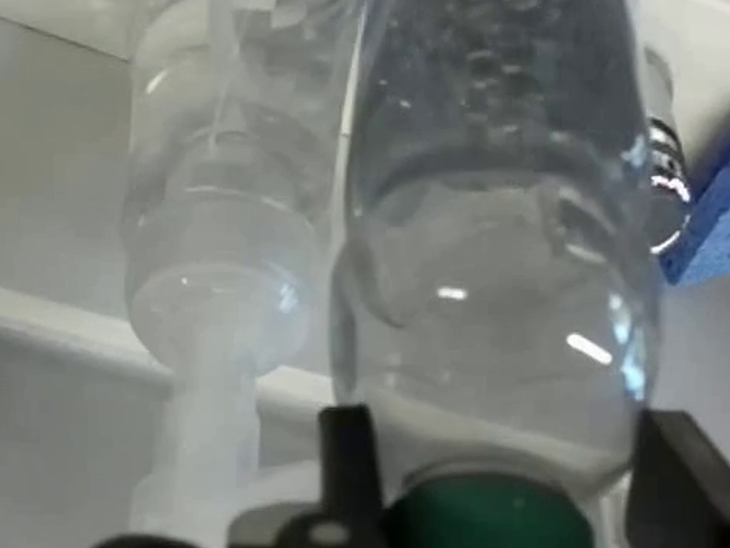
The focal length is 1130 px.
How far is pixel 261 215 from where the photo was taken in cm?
23.9

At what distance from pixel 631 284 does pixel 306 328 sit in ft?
0.28

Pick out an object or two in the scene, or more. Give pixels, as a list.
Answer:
- clear pump bottle (236, 135)

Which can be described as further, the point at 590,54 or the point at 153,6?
the point at 153,6

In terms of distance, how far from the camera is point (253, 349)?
227mm

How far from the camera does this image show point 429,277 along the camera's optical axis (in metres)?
0.17

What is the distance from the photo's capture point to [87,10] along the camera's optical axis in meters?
0.34

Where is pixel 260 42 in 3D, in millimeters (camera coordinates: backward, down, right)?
(-272, -54, -25)

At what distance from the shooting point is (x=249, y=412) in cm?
21.6

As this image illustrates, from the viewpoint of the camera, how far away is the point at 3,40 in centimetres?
33.7

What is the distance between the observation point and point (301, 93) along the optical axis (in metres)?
0.27

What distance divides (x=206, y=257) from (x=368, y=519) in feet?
0.36

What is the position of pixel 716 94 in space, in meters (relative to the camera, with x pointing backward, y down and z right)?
(-0.366, -0.055, 0.109)

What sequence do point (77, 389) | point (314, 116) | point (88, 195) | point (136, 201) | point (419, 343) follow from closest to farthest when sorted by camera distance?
point (419, 343), point (136, 201), point (314, 116), point (77, 389), point (88, 195)

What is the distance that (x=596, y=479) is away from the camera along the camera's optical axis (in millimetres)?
160

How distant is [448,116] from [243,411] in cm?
7.2

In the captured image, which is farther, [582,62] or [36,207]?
[36,207]

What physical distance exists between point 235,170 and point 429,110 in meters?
0.07
